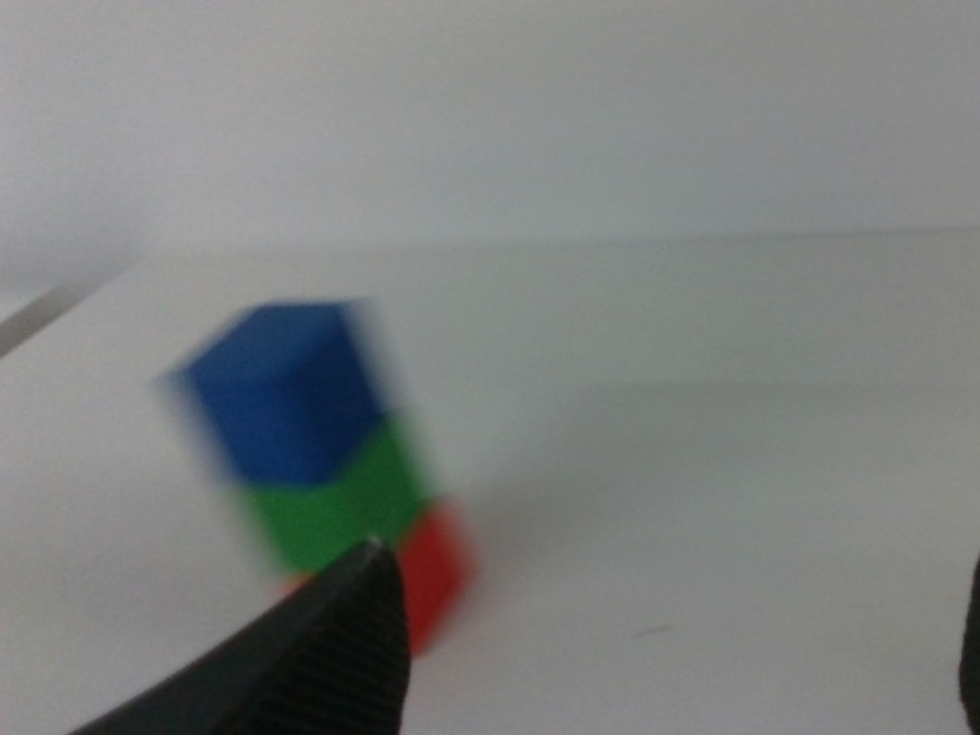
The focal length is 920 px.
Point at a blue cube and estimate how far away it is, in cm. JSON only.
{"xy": [276, 378], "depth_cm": 31.8}
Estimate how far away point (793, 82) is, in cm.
56.8
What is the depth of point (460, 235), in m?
0.72
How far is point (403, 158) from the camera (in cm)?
69.9
